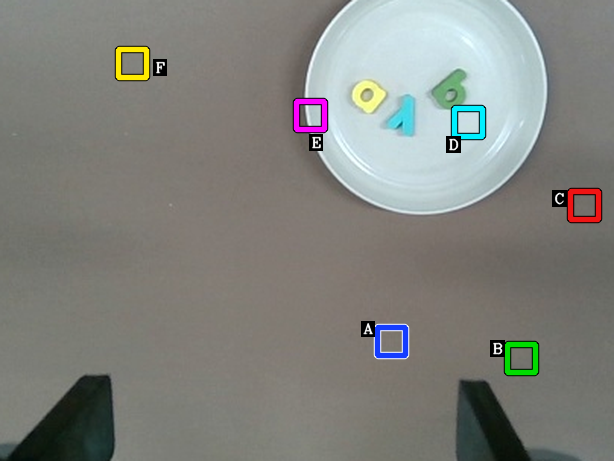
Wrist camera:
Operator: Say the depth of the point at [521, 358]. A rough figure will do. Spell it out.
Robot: Five hundred sixty-eight millimetres
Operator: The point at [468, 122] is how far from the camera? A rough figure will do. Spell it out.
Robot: Four hundred ninety-three millimetres
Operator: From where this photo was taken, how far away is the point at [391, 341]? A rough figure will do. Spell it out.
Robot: Five hundred seventy-three millimetres
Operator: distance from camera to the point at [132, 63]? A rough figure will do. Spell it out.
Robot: Four hundred ninety-nine millimetres
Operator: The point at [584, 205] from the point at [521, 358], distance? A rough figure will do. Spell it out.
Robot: One hundred sixty millimetres
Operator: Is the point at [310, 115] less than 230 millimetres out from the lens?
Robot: Nope
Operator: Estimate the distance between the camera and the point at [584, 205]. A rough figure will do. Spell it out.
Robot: Five hundred fourteen millimetres
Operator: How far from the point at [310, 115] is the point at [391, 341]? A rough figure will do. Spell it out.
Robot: Two hundred thirty-four millimetres
